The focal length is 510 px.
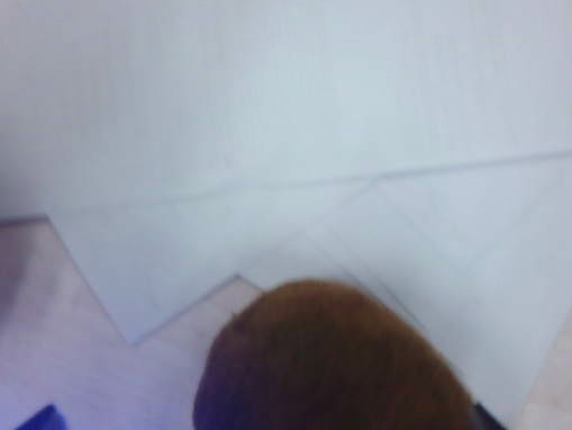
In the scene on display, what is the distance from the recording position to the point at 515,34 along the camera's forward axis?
6.34 inches

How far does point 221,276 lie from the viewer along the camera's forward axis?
16.2 cm

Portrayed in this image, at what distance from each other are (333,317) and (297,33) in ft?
0.304

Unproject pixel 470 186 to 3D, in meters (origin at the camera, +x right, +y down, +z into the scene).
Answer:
(0.058, -0.009, 0.159)

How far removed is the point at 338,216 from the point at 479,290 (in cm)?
4.9

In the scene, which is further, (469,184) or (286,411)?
(469,184)

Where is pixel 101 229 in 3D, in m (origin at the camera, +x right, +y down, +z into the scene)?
(-0.058, 0.004, 0.165)

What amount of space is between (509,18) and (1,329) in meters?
0.188

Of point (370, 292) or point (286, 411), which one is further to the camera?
point (370, 292)

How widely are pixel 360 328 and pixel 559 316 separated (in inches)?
2.81

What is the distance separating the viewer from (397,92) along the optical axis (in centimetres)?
16.2

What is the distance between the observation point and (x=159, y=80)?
0.548 ft

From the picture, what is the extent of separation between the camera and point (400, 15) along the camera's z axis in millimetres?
164

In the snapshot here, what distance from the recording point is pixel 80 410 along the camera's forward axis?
0.162 m

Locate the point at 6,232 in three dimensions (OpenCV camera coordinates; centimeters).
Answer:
(-8.8, 0.5, 16.7)

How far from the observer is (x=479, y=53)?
161 millimetres

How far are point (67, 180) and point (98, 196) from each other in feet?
0.036

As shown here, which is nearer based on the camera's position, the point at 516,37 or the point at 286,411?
the point at 286,411

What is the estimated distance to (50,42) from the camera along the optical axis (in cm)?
17.0

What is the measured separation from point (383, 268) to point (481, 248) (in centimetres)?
3.1

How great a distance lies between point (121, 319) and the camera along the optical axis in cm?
16.3
